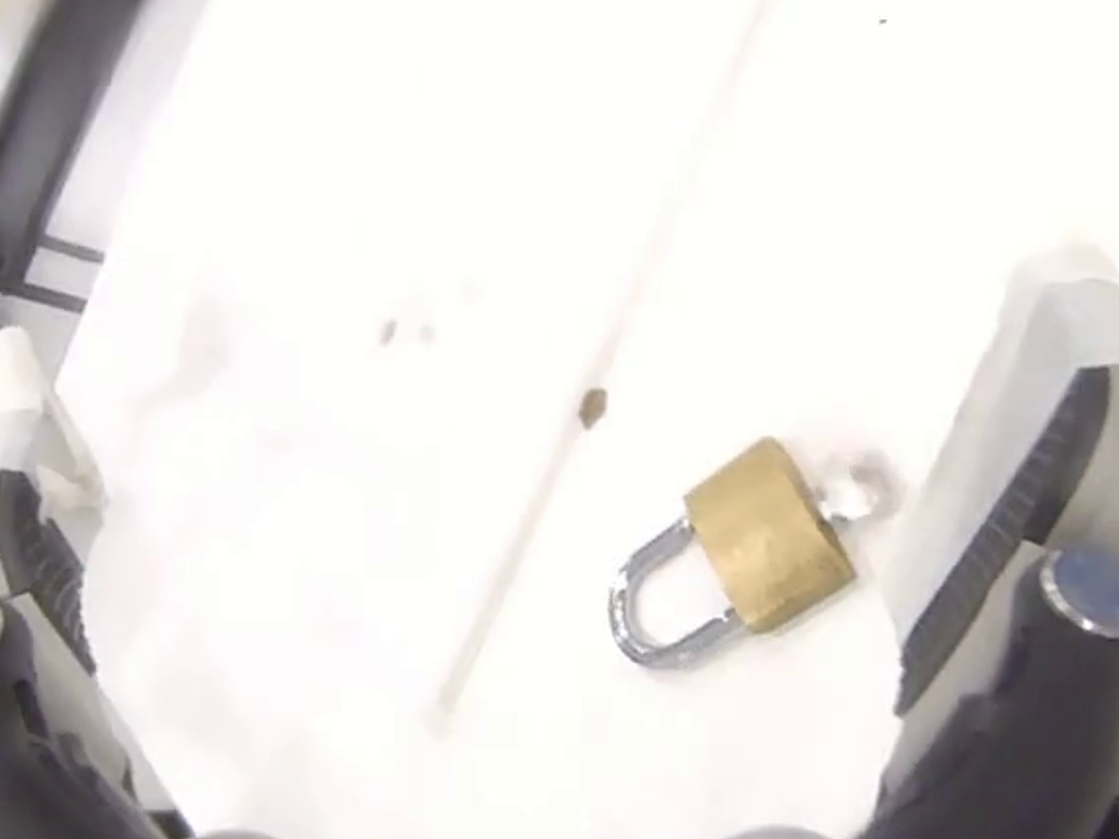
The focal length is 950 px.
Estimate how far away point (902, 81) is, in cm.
28.1
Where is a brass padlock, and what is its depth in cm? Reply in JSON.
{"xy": [771, 540], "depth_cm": 25.9}
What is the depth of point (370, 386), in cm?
39.8
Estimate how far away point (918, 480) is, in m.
0.25
